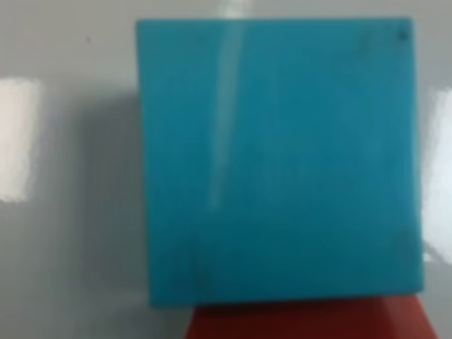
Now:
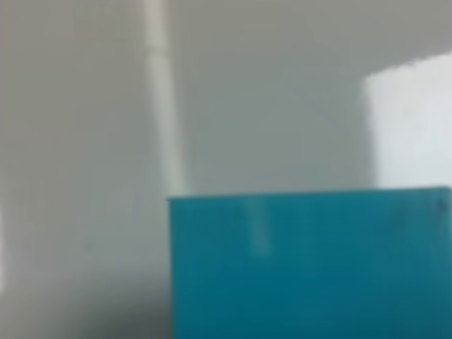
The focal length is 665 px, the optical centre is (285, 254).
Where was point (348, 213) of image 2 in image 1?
moved
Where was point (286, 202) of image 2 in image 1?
moved
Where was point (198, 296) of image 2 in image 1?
moved
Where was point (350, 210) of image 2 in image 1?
moved
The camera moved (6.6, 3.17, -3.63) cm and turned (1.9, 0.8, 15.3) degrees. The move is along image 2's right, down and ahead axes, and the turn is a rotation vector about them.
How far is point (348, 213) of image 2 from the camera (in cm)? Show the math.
Same point in image 1: it moved, so can't triangulate
Depth ≈ 10.8 cm
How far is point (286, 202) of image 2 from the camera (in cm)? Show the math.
Same point in image 1: it moved, so can't triangulate
Depth ≈ 10.7 cm
